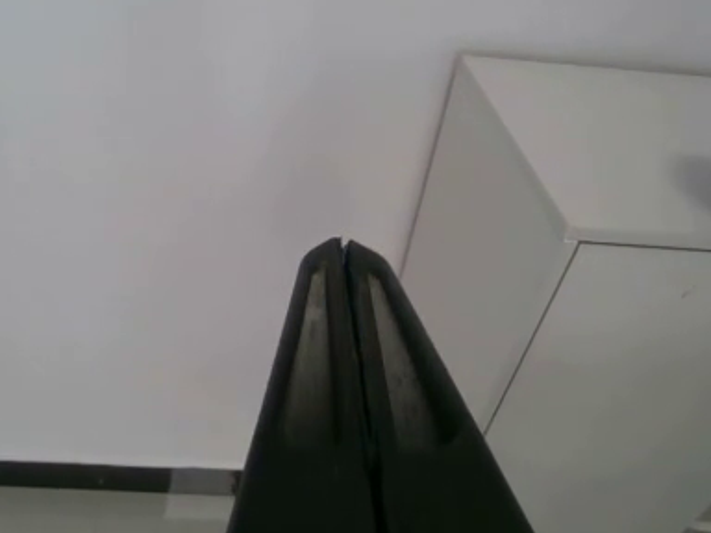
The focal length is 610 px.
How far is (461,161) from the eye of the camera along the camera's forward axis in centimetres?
47.9

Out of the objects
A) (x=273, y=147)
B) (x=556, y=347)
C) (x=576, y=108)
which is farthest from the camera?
(x=273, y=147)

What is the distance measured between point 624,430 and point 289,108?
1.189ft

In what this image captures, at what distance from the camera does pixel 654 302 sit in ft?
1.141

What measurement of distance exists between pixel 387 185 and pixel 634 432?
0.962 feet

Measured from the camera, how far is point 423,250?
1.886ft

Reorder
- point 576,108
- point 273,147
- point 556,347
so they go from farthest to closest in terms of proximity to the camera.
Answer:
point 273,147 → point 576,108 → point 556,347

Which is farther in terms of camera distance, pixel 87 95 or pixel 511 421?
pixel 87 95

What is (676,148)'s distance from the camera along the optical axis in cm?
41.1

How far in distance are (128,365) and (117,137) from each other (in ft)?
0.987

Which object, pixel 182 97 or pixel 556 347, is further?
pixel 182 97

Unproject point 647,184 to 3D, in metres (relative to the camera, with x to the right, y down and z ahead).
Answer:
(0.164, -0.047, 0.365)

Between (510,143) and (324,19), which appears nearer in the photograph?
(510,143)

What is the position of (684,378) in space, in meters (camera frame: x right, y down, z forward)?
(0.204, 0.071, 0.400)

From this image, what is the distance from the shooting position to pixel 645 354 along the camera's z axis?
37.7 centimetres

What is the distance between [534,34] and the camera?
0.520 meters

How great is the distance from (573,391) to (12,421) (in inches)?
27.48

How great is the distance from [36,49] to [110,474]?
0.602 m

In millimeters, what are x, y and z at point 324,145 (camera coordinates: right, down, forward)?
(-30, -110, 553)

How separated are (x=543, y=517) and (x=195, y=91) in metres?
0.459

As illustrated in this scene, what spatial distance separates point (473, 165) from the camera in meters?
0.456

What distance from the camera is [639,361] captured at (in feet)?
1.248

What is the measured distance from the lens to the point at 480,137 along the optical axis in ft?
1.469
